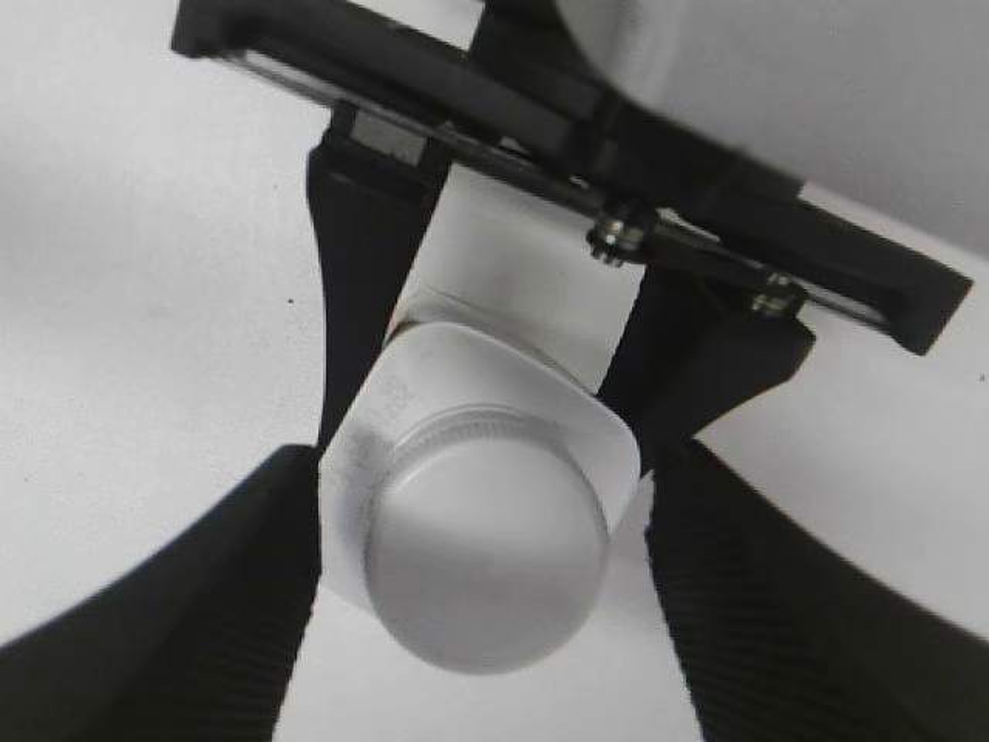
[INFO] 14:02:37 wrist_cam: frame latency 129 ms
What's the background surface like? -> A plain white surface
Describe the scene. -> A black gripper holds a white bottle, seen from the end with its round, ridged lid facing the camera. Dark, blurry fingers reach in from the lower corners, and a black bar with metal screws crosses the top. Everything is set against a plain, pale surface.
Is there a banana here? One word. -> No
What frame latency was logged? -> The logged frame latency was 129 ms.
